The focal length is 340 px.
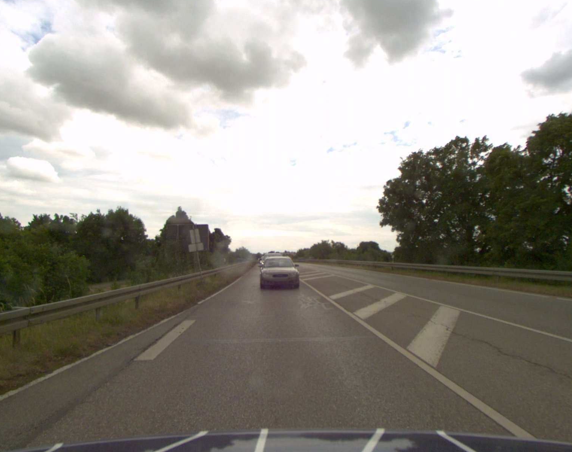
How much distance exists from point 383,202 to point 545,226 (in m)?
12.1

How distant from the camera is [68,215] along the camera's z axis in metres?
48.3

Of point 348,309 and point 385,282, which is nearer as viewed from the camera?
point 348,309

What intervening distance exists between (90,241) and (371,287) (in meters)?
35.0

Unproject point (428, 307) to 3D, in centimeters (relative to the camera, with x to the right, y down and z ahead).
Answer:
(406, 238, 1000)

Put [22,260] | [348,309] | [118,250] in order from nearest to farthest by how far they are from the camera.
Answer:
[348,309] → [22,260] → [118,250]

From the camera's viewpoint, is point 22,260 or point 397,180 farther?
point 397,180

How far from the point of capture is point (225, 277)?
21.0m

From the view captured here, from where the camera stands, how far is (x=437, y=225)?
86.2ft

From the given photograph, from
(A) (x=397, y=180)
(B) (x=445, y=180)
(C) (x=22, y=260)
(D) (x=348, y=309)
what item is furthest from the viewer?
(A) (x=397, y=180)

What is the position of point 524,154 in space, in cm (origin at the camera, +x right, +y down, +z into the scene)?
(1332, -388, 2070)

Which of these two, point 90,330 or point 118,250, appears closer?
point 90,330

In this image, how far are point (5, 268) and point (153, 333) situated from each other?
1371 centimetres

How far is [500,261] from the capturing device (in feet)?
66.8

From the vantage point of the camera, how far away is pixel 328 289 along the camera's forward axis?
1511cm

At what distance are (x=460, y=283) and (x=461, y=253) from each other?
6548 millimetres

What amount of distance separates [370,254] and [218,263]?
69.6 ft

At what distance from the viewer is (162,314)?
8601 mm

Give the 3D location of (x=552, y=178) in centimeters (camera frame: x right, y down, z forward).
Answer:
(1460, -251, 2025)

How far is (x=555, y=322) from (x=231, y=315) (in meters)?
7.50

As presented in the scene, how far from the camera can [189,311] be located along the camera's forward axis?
390 inches

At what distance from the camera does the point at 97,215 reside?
4147 centimetres

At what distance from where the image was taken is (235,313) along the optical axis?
9.42 m
